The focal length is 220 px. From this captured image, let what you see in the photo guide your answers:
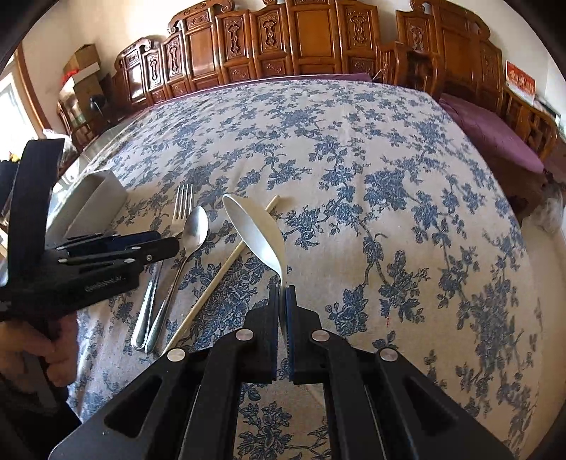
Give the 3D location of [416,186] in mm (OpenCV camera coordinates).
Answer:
(151, -58, 204)

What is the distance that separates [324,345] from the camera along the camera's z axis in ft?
0.242

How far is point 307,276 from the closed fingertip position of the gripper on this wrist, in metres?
0.041

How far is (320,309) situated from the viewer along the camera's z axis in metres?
0.149

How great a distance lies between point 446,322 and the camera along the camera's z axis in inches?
4.78

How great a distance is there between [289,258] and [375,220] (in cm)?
8.6

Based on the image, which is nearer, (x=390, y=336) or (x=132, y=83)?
(x=390, y=336)

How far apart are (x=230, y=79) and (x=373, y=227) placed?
1.374m

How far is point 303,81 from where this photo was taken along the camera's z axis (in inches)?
19.11

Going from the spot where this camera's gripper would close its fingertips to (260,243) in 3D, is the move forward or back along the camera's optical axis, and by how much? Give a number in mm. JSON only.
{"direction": "forward", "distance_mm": 20}

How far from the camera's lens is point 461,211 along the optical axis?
176 mm

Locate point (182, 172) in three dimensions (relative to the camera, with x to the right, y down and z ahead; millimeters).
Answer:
(-146, -98, 285)

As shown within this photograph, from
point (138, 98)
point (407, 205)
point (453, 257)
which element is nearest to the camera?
point (453, 257)

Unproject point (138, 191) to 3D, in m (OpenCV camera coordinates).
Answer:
(-0.222, -0.073, 0.281)

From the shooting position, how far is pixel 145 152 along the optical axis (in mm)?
369

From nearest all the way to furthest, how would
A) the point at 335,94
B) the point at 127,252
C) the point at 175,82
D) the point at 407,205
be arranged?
the point at 127,252, the point at 407,205, the point at 335,94, the point at 175,82

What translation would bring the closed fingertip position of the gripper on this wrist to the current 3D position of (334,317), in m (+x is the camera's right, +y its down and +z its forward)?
(0.036, 0.019, 0.014)

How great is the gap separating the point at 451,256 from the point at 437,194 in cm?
8.1

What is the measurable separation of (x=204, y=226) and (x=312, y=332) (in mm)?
152

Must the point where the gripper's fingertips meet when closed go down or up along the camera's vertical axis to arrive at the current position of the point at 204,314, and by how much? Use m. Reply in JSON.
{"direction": "down", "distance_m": 0.023}

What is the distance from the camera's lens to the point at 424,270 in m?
0.150

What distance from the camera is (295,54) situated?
0.876m

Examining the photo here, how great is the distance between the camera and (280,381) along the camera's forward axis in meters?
0.122

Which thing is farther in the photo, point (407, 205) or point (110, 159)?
point (110, 159)

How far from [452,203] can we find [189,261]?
0.917 ft

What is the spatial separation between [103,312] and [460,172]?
0.467 meters

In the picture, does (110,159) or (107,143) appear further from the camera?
(107,143)
